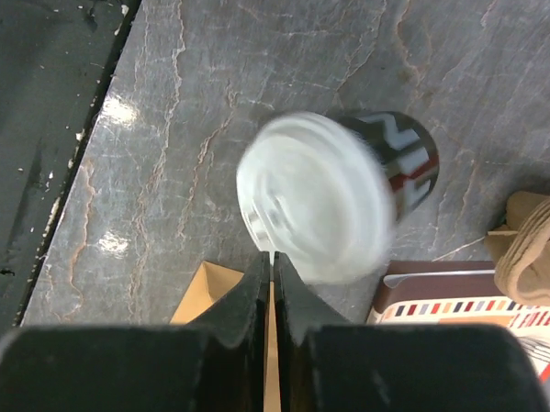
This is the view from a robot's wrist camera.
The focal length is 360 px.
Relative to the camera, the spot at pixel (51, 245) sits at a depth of 0.241 m.
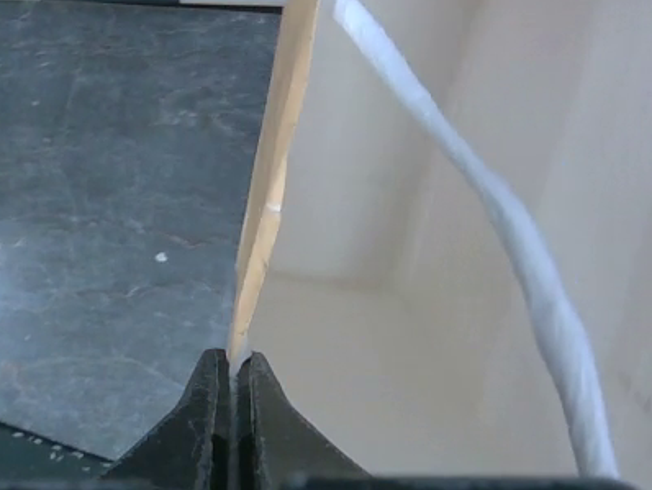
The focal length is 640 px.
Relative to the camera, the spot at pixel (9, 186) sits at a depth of 0.420 m.
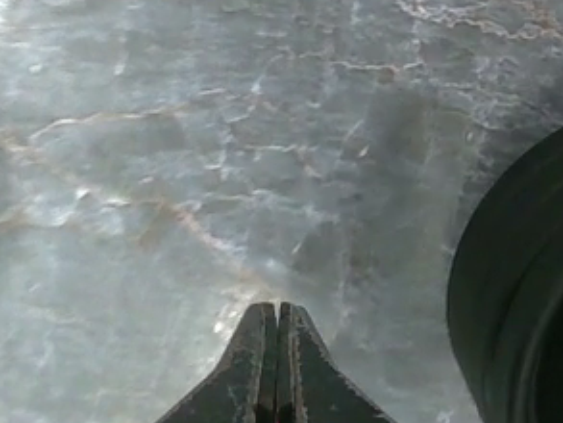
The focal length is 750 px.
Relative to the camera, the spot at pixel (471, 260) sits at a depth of 0.157 m.
